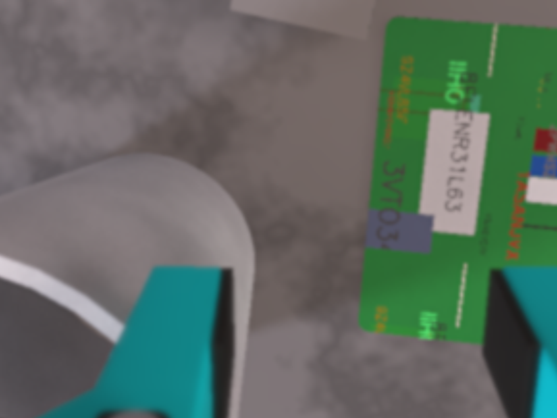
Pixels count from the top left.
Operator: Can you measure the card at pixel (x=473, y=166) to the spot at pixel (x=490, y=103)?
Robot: Roughly 17 mm
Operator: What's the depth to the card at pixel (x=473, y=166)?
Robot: Roughly 218 mm
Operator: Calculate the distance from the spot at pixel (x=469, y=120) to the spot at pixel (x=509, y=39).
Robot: Roughly 22 mm
